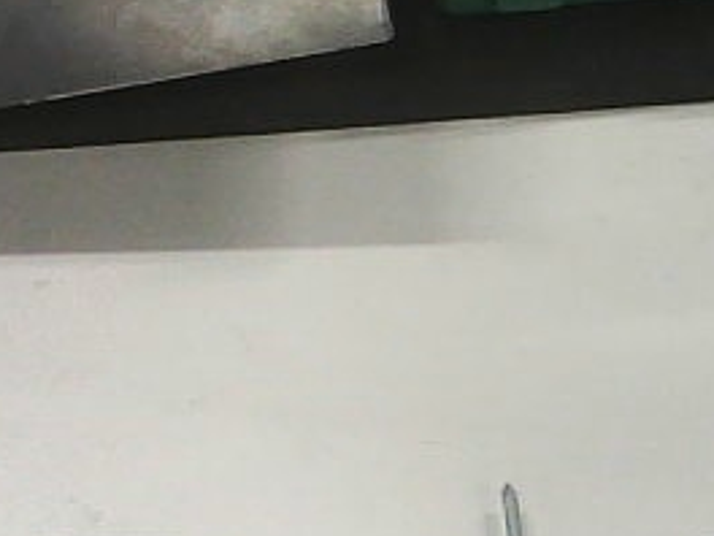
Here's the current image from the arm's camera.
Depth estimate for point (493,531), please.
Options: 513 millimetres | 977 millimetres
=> 513 millimetres
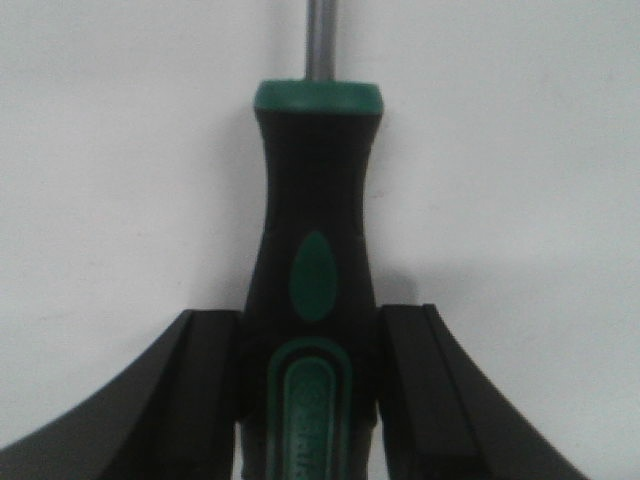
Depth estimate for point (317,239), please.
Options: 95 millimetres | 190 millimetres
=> 95 millimetres
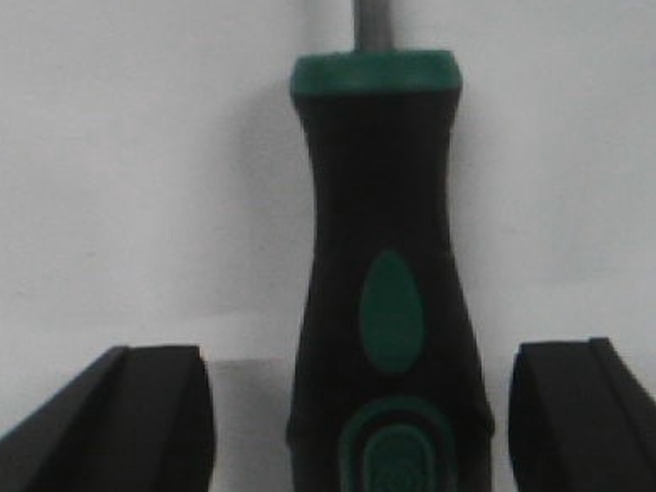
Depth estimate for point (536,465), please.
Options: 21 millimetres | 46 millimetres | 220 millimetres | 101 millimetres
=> 101 millimetres
